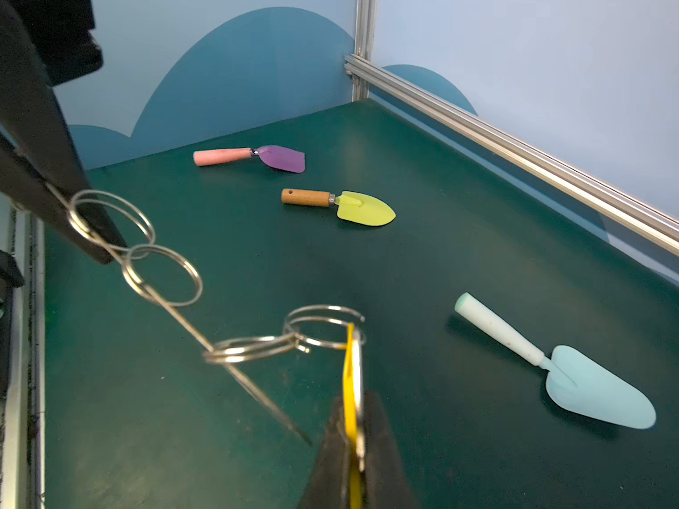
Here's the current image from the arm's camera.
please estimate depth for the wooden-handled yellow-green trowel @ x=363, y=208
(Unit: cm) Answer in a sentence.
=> The distance from the camera to the wooden-handled yellow-green trowel @ x=363, y=208 comes out to 48.3 cm.
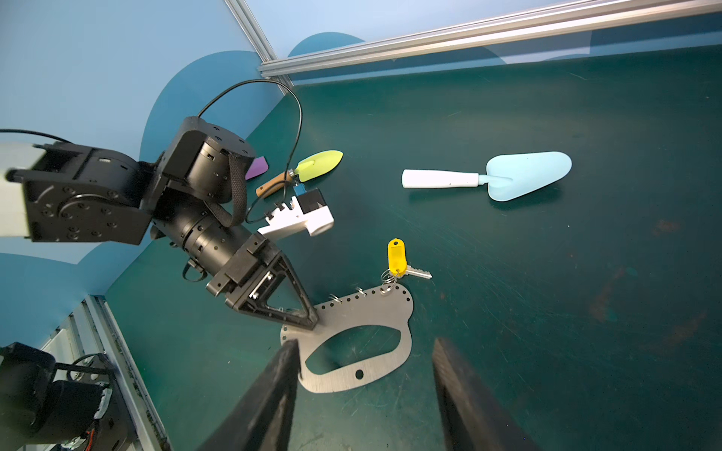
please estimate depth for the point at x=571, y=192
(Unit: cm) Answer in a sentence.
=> The distance from the camera to the point at x=571, y=192 comes out to 29.2 cm.
